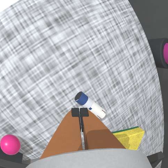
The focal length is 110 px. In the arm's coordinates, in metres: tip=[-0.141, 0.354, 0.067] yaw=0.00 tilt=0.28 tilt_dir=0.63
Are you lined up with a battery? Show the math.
Battery: at (90, 105)
Going straight down, the gripper lands at: (65, 90)
Offset right in the image ≈ 0.041 m
Offset up in the image ≈ -0.024 m
Image right, in the arm's axes = (cos(yaw), sin(yaw)) = (cos(0.00), sin(0.00)) = (1.000, 0.000)
Image up, in the arm's axes = (-sin(yaw), cos(yaw)) = (0.000, 1.000)
Move = offset right · image right + offset up · image up = 0.041 · (1.000, 0.000) + (-0.024) · (0.000, 1.000) = (0.041, -0.024) m
Target = tip + move = (-0.141, 0.354) + (0.041, -0.024) = (-0.100, 0.330) m
Length of the move = √(0.041² + (-0.024)²) = 0.048 m
Lined up (within 0.02 m)? 0.048 ≥ 0.02, so no
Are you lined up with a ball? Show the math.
Ball: at (10, 144)
Going straight down, the gripper lands at: (65, 90)
Offset right in the image ≈ -0.111 m
Offset up in the image ≈ -0.086 m
Image right, in the arm's axes = (cos(yaw), sin(yaw)) = (cos(0.00), sin(0.00)) = (1.000, 0.000)
Image up, in the arm's axes = (-sin(yaw), cos(yaw)) = (0.000, 1.000)
Move = offset right · image right + offset up · image up = -0.111 · (1.000, 0.000) + (-0.086) · (0.000, 1.000) = (-0.111, -0.086) m
Target = tip + move = (-0.141, 0.354) + (-0.111, -0.086) = (-0.252, 0.268) m
Length of the move = √((-0.111)² + (-0.086)²) = 0.140 m
Lined up (within 0.02 m)? 0.140 ≥ 0.02, so no
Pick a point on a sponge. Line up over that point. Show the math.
Sponge: at (129, 137)
Going straight down, the gripper lands at: (65, 90)
Offset right in the image ≈ 0.154 m
Offset up in the image ≈ -0.123 m
Image right, in the arm's axes = (cos(yaw), sin(yaw)) = (cos(0.00), sin(0.00)) = (1.000, 0.000)
Image up, in the arm's axes = (-sin(yaw), cos(yaw)) = (0.000, 1.000)
Move = offset right · image right + offset up · image up = 0.154 · (1.000, 0.000) + (-0.123) · (0.000, 1.000) = (0.154, -0.123) m
Target = tip + move = (-0.141, 0.354) + (0.154, -0.123) = (0.013, 0.231) m
Length of the move = √(0.154² + (-0.123)²) = 0.197 m
Lined up before the move (within 0.02 m)? 0.197 ≥ 0.02, so no
